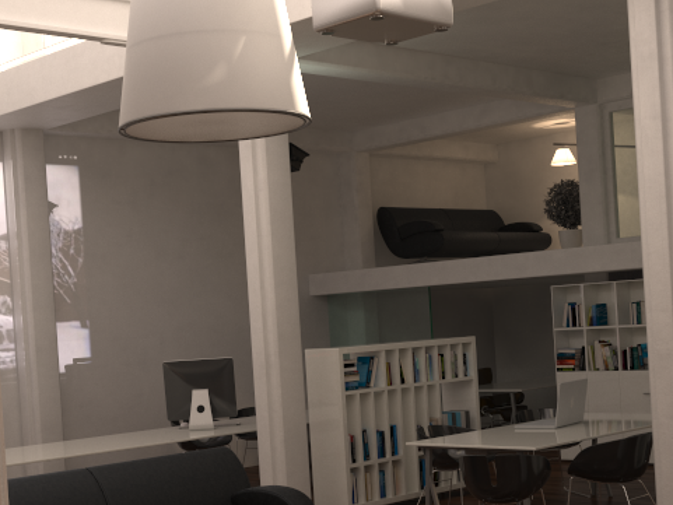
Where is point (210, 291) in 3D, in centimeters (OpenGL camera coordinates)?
(-193, -60, -1895)

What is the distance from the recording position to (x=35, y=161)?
16589 millimetres

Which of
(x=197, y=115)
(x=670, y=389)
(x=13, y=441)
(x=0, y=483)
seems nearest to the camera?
(x=0, y=483)

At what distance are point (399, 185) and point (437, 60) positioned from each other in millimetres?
7148

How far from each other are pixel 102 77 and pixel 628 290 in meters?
7.74

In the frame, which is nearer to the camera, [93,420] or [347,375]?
[347,375]

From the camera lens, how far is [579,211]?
1857 centimetres

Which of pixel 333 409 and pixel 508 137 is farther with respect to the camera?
pixel 508 137

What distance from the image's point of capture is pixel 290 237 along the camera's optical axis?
1322 centimetres

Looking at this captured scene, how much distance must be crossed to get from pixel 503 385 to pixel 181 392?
22.9ft

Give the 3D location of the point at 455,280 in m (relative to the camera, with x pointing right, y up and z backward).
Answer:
(1.74, -0.42, -18.26)

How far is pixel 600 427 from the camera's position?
41.5 feet

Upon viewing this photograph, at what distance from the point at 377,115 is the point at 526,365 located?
6.45 metres

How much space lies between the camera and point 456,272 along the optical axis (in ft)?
59.8

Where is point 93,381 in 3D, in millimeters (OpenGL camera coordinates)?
(-3425, -1810, -17306)

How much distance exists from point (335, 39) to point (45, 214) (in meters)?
5.85

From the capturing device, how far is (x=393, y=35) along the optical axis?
799cm

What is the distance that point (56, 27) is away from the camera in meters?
11.5

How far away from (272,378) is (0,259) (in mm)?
5302

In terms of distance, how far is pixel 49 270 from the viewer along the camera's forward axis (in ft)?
54.4

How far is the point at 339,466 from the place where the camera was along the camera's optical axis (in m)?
13.4

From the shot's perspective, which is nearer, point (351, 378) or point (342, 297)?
point (351, 378)

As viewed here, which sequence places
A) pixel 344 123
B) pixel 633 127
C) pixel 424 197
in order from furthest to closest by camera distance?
pixel 424 197 > pixel 344 123 > pixel 633 127
